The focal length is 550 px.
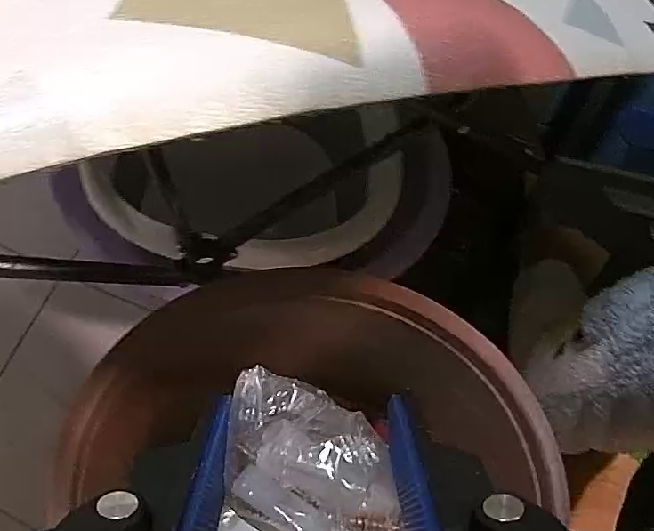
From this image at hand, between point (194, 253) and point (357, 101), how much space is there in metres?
0.25

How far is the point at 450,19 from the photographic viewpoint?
20.3 cm

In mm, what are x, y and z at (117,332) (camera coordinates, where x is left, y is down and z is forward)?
(253, 81, 626)

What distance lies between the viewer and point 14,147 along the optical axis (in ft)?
0.43

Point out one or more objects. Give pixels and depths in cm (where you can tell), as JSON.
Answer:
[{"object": "brown bin", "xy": [100, 409], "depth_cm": 24.2}, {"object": "crumpled clear plastic bag", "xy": [303, 471]}]

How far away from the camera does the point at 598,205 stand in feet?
0.43

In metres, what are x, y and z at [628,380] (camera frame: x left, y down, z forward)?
(-0.254, 0.096, 0.404)

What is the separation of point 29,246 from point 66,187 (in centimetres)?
22.9

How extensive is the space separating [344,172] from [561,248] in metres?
0.53

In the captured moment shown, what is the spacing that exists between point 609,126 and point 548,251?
216 millimetres

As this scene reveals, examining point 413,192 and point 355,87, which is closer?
point 355,87

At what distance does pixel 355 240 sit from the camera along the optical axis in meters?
0.50

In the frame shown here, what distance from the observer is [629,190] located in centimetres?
12.6

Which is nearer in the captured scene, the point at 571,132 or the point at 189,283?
the point at 189,283

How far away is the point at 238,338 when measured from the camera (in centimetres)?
32.0

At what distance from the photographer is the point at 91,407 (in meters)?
0.24

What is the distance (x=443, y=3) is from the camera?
0.685 feet

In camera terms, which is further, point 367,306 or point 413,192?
point 413,192
